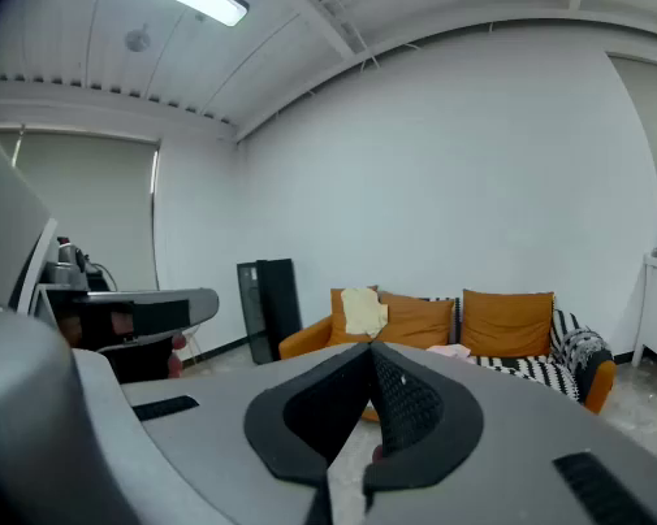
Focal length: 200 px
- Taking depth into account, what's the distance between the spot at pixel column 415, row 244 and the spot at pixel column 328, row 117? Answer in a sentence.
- My estimate is 145.7 cm.
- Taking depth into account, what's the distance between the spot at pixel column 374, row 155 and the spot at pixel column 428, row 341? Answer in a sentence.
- My estimate is 137.6 cm.
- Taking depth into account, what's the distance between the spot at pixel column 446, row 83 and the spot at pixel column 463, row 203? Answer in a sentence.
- My estimate is 95.4 cm.
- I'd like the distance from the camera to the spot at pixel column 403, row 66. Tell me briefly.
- Roughly 110.3 cm from the viewpoint.
